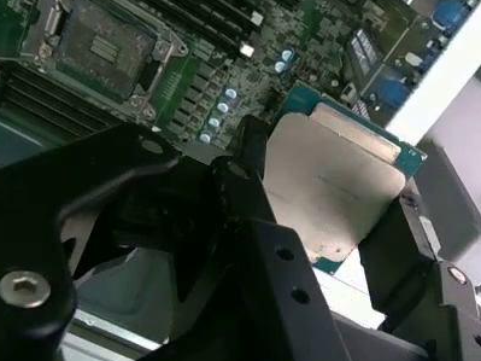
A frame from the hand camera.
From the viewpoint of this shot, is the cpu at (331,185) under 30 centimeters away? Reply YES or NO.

YES

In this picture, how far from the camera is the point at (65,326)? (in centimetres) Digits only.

6.3

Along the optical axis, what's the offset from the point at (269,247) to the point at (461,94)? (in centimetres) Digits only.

26.6

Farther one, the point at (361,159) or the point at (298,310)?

point at (361,159)

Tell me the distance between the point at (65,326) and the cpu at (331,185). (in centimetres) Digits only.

9.3

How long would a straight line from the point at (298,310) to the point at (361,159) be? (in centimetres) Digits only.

7.3

